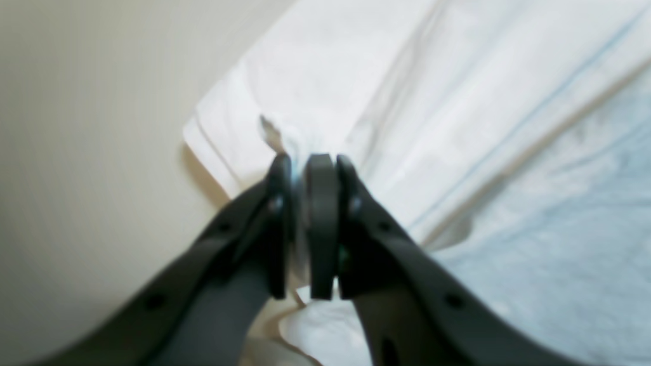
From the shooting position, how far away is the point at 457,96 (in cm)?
16.7

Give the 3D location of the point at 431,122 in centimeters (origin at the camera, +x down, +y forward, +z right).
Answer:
(-3.0, 17.2, 5.2)

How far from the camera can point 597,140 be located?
0.151 metres

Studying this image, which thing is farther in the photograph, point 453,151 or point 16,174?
point 16,174

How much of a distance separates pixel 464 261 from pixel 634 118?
89mm

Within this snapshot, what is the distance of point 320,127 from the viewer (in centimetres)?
18.7

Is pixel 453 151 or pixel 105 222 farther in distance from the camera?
pixel 105 222

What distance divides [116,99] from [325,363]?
219 millimetres

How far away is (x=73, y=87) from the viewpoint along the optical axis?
0.236m

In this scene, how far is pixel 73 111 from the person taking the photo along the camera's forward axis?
0.785ft

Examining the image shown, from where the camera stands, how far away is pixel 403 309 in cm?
7.1

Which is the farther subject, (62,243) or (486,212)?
(62,243)

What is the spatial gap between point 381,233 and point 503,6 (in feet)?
0.421

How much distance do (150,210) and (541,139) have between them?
0.236 m

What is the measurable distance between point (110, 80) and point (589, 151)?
0.272 m

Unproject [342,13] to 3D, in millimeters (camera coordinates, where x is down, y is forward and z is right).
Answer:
(-86, 177, 8)

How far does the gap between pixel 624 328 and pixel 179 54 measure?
0.277m

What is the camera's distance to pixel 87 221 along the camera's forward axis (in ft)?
0.837

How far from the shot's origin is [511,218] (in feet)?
0.523

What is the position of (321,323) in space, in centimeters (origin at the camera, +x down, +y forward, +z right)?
(8.5, 20.6, -0.3)

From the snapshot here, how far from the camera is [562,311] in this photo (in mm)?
171
